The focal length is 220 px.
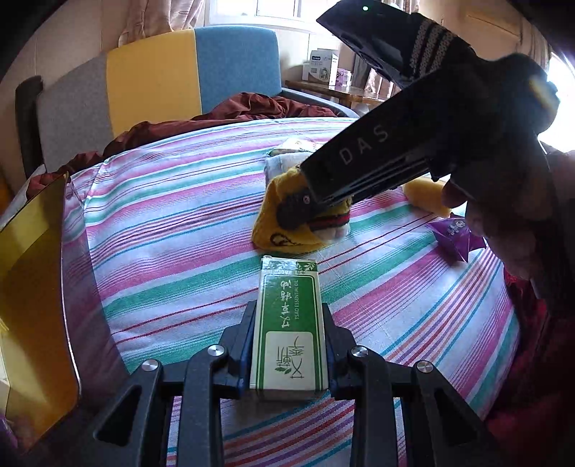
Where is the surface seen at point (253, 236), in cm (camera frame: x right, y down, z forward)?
(-2.4, -1.1, 16.1)

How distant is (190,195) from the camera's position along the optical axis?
204 mm

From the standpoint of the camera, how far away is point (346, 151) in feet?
0.230

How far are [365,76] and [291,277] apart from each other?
1741 mm

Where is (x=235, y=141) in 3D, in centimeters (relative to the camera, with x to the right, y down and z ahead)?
(-7.9, -17.0, 30.7)

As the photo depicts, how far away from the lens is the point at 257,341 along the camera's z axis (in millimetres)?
84

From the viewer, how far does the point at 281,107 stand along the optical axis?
0.576m

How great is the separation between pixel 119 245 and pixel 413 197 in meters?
0.302

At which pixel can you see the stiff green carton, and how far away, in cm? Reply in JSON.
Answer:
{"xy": [288, 323], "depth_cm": 9.0}

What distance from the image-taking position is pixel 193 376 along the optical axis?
6.0cm

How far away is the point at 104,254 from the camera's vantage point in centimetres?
14.4

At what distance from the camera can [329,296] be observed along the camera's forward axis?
5.45 inches

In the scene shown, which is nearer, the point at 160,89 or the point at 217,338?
the point at 217,338

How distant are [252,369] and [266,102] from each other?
2.181 feet

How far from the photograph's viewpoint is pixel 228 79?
2.205ft

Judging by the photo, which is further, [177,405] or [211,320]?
[211,320]

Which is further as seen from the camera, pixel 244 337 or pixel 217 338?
pixel 217 338

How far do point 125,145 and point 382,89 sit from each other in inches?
64.87
